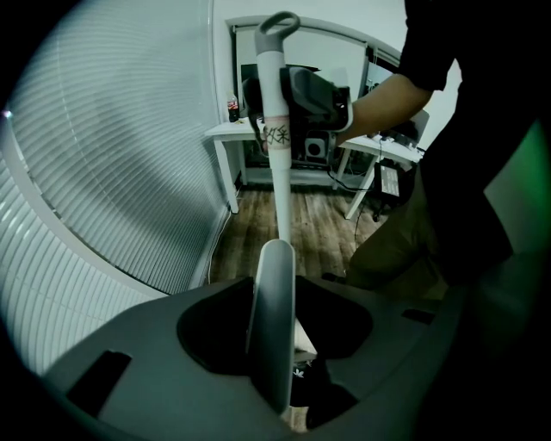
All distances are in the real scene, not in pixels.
Distance, the point at 160,168 to the point at 198,220? Reply in plain English.
~0.405 m
how far the point at 195,121 from the point at 262,226
Reply in plain English.
Around 0.899 m.
Which of the point at 198,220 or the point at 351,193 is the shorter distance from the camera? Reply in plain English.
That would be the point at 198,220.
Based on this photo, what's the distance between the point at 351,193 and the point at 228,174? Reply in plain English.
Approximately 1.419 m.
What distance separates the point at 240,178 from the camera? Reply in plain English.
Depth: 1.480 m.
distance camera the point at 228,174
Reply in plain English.
Estimated at 0.898 m.
